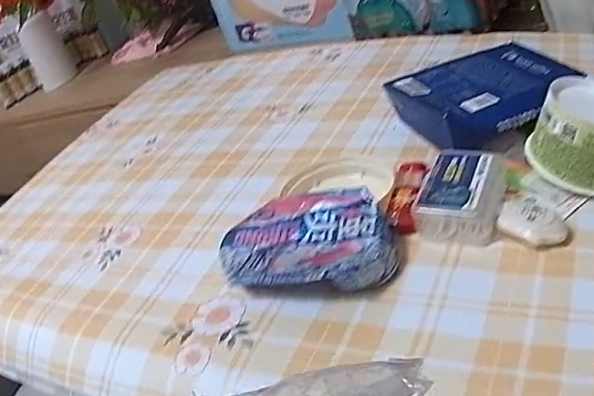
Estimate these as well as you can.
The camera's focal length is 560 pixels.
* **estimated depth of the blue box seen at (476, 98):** 44.3 centimeters
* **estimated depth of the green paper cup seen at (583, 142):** 34.5 centimeters
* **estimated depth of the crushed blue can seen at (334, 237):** 37.7 centimeters
